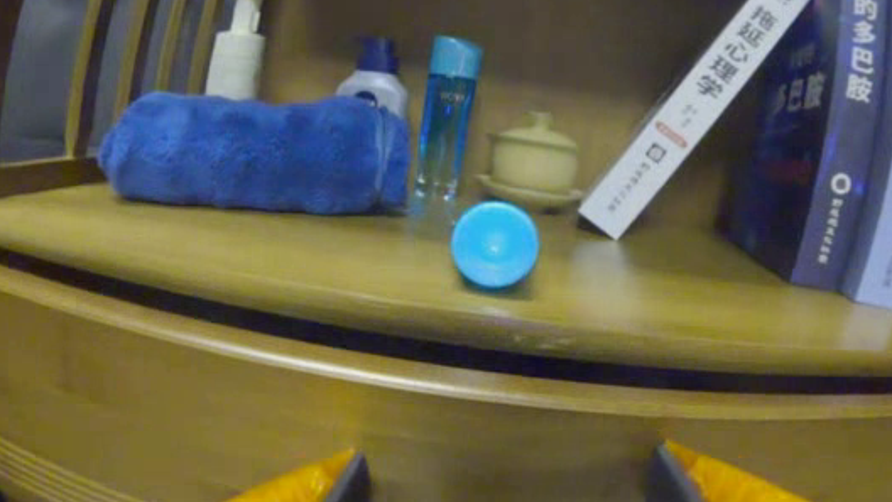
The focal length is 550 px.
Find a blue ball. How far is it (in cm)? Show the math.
Location: (495, 244)
Edge pixels: (450, 246), (539, 246)
Size in the image = 539 − 450 = 89 px
Physical size ≈ 3.3 cm
Depth = focal length × physical size / size in the image = 550 × 3.3 / 89 = 20.4 cm
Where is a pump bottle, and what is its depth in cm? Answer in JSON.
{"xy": [239, 43], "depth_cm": 37.3}
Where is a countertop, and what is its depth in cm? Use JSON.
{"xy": [360, 271], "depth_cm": 20.4}
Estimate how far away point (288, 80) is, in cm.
47.0
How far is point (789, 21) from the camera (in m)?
0.305
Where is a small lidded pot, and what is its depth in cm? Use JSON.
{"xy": [534, 158], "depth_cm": 39.2}
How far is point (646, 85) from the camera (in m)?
0.485
